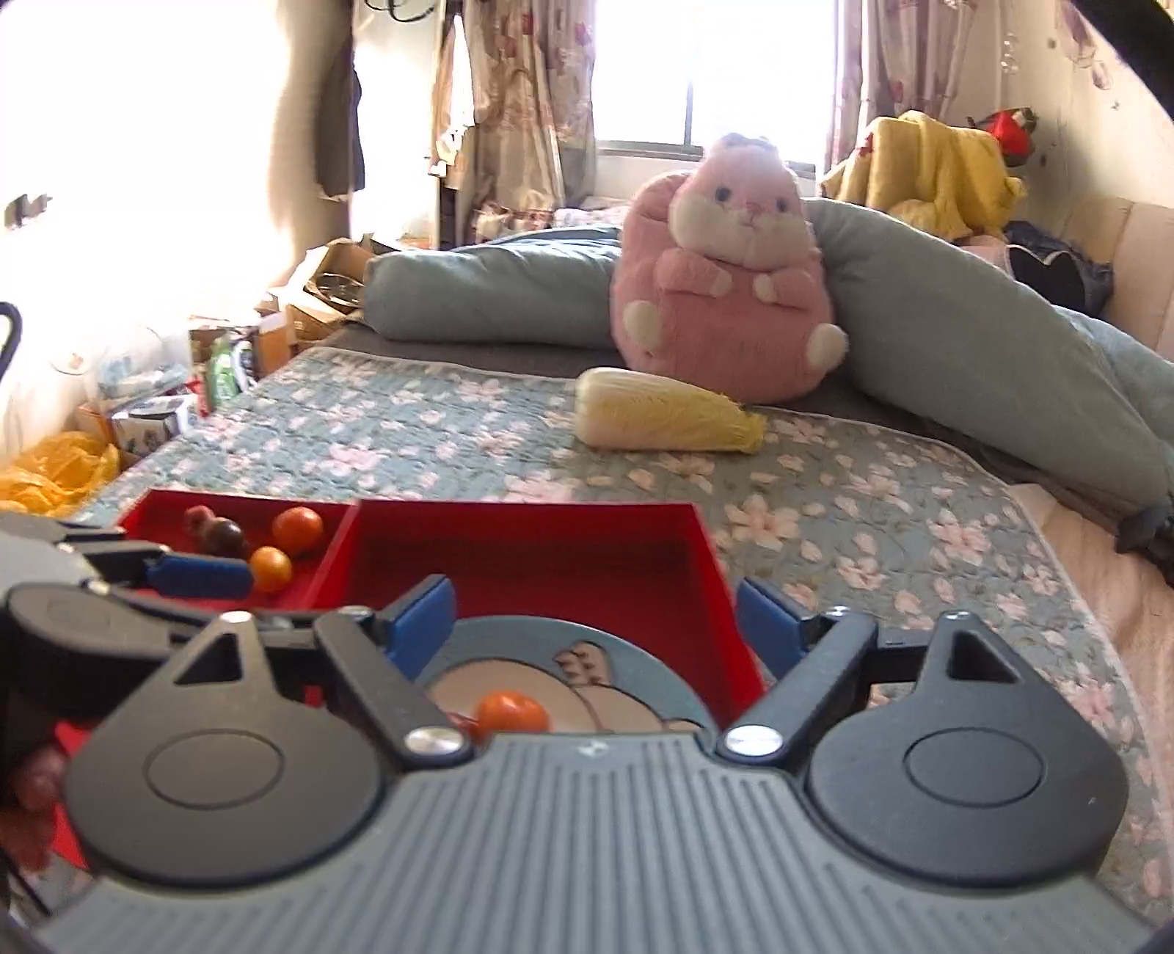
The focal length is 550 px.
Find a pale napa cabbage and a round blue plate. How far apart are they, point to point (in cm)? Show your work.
Pale napa cabbage: pixel (661, 420), depth ≈ 54.0 cm
Round blue plate: pixel (646, 679), depth ≈ 27.6 cm
Offset across the image ≈ 15.8 cm
Depth offset = 54.0 − 27.6 = 26.4 cm
Straight-line distance = √(offset across the image² + depth offset²) = √(15.8² + 26.4²) = 30.8 cm
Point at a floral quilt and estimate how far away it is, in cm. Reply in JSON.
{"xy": [844, 514], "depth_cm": 46.9}
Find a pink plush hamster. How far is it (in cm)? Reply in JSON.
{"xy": [723, 272], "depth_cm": 64.1}
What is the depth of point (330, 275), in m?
1.965
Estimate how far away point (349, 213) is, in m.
2.028
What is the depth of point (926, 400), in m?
0.654
